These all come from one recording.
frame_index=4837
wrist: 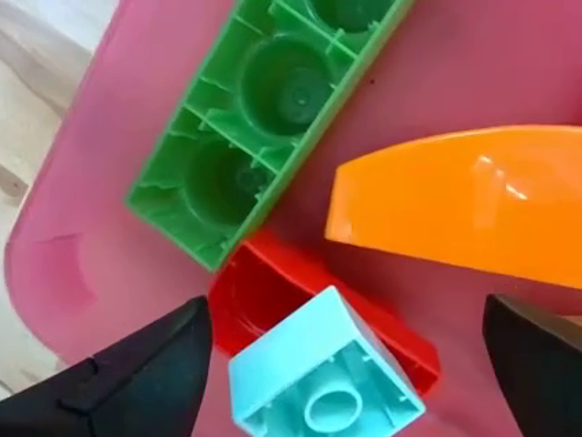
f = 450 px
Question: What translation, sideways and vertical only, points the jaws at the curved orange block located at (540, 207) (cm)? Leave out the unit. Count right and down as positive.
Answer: [4.2, -2.7]

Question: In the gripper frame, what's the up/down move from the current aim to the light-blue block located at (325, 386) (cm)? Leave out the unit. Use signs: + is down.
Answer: 0.4

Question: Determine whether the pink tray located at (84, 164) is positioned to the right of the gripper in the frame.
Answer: No

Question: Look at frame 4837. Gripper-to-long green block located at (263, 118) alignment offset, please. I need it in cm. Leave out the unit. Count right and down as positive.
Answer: [-2.5, -4.6]

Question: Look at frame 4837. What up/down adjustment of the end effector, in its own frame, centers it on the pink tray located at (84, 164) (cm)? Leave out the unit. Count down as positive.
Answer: -2.7

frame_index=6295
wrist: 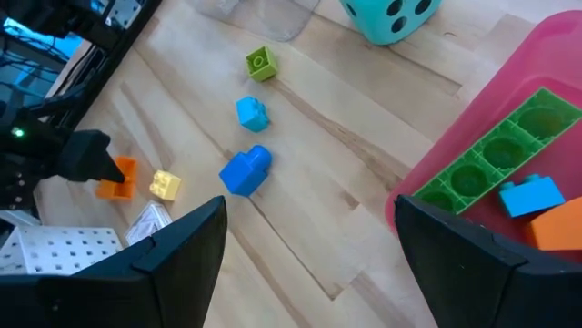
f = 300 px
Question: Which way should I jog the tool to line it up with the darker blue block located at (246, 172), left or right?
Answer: left

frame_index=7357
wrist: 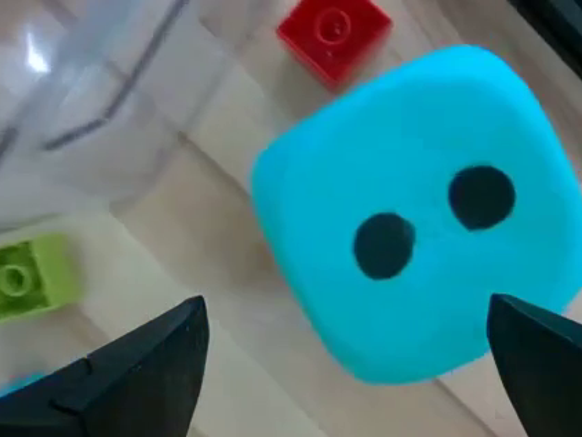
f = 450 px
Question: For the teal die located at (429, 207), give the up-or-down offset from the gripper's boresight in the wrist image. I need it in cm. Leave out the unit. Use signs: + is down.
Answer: -2.4

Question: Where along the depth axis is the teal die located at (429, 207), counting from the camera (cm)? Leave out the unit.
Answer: 11.5

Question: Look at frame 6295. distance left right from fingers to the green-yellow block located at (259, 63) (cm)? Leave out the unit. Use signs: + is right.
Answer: -4.9

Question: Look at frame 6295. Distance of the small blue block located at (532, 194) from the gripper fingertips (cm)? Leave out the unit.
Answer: 18.2

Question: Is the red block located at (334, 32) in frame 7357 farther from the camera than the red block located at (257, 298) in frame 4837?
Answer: Yes

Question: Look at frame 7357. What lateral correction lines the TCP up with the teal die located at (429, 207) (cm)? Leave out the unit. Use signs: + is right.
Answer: 1.9

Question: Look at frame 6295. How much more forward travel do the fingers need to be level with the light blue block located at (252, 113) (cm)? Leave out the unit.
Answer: 24.1

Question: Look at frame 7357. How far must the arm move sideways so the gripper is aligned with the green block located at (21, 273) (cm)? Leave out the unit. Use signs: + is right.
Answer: -13.8

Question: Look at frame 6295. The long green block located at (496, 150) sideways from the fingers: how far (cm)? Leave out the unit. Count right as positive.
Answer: 14.7

